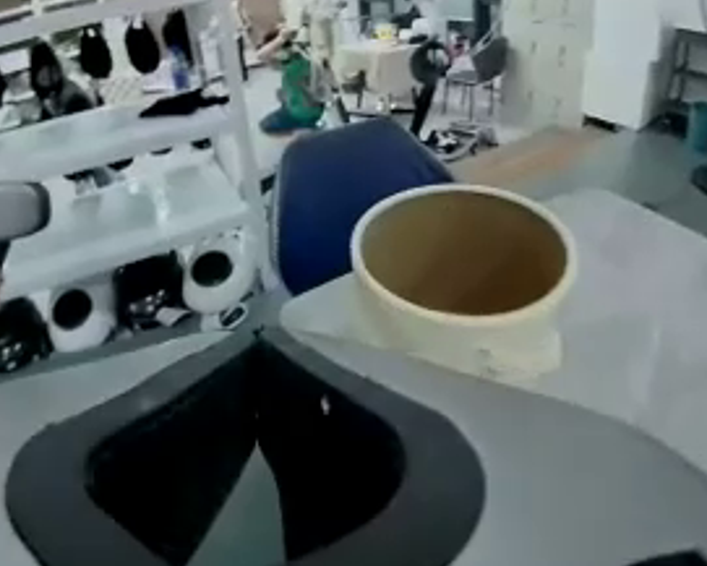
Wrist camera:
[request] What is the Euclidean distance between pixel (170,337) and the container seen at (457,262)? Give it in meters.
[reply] Roughly 1.3 metres.
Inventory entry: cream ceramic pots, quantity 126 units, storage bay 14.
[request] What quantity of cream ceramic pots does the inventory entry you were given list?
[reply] 126 units
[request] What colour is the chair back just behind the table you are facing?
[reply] The chair back is dark blue.
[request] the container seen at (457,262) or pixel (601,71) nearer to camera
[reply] The container seen at (457,262) is closest.
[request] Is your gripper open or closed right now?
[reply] I can't tell for certain, because the gripper's fingertips aren't clear in this view.
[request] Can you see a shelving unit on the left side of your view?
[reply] Yes, there is a white shelving unit on the left.
